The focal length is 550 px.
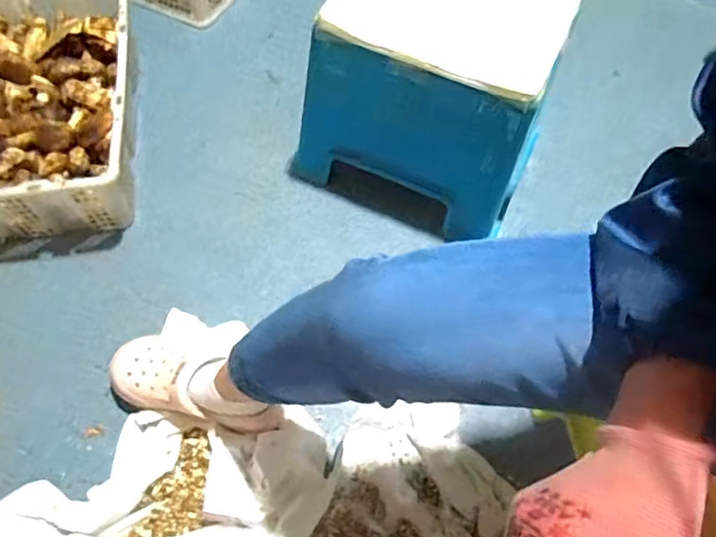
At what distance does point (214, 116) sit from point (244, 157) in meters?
0.11

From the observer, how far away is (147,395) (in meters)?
0.70

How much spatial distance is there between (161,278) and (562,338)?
26.15 inches

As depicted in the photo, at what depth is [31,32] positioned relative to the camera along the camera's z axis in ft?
2.98

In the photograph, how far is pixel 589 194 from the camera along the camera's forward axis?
98.5 centimetres

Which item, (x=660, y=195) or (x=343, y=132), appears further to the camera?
(x=343, y=132)

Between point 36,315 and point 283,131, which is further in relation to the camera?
point 283,131

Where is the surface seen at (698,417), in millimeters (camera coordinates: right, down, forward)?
(172, 76, 294)

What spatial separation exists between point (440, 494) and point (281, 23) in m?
0.94

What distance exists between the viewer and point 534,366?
0.37 meters

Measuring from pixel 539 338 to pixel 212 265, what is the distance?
629 mm

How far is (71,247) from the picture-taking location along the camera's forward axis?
86.5cm

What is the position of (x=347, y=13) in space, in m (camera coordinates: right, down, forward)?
(-0.015, -0.327, 0.710)

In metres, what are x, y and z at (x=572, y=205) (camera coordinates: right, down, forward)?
(0.367, -0.108, 0.980)

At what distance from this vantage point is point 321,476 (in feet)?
2.23

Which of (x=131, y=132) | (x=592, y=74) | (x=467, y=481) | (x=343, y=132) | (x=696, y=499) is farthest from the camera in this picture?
(x=592, y=74)

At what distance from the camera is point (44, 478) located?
700 mm

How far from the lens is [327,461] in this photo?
72.7 centimetres

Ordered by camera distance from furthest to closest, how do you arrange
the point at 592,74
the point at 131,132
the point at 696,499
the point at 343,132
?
the point at 592,74, the point at 131,132, the point at 343,132, the point at 696,499

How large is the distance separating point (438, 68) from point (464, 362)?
18.34 inches

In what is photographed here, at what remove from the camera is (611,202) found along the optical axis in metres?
0.98

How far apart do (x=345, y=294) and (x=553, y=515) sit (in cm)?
17.3

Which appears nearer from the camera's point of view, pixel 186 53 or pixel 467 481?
pixel 467 481
